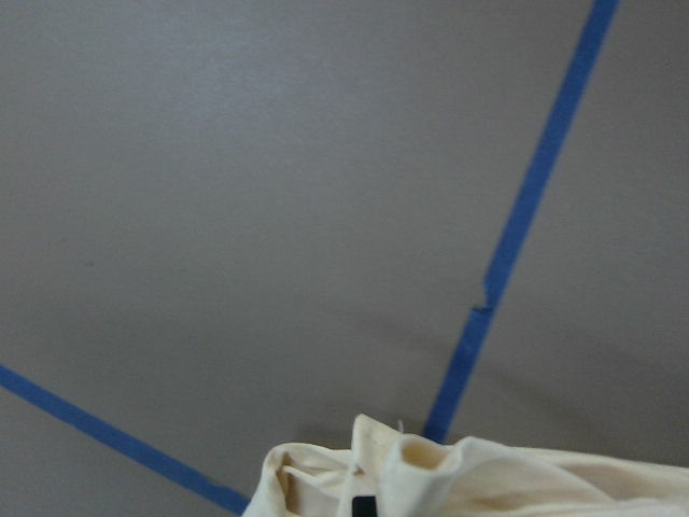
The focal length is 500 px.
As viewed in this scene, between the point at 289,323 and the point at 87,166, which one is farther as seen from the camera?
the point at 87,166

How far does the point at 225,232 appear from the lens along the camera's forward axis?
0.807 feet

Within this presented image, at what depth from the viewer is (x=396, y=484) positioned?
6.96 inches

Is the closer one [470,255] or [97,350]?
[470,255]

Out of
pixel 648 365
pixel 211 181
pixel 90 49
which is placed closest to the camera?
pixel 648 365

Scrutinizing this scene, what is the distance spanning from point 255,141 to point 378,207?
0.230 ft

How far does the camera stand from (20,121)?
27.5 centimetres

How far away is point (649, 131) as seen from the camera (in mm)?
212

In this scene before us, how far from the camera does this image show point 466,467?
18.2cm

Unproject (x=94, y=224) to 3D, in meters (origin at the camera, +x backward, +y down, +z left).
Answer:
(-0.261, -0.017, 0.132)

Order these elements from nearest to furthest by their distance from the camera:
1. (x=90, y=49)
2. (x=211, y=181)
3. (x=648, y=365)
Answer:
(x=648, y=365) < (x=211, y=181) < (x=90, y=49)

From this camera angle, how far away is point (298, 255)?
0.777 ft

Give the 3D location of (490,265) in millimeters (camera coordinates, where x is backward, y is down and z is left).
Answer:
(-219, 4, -64)

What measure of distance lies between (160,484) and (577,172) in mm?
244

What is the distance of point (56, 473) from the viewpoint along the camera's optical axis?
25.6cm

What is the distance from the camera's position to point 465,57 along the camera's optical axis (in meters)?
0.229

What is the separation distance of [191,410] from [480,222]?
0.541 feet

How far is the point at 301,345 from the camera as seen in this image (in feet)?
0.767

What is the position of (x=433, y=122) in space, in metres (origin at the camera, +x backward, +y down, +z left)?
(-0.228, -0.062, -0.040)

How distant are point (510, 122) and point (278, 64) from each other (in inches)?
4.52

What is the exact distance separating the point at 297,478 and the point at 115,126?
0.649 feet

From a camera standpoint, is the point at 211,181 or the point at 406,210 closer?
the point at 406,210

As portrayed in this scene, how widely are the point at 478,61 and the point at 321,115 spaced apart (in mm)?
76
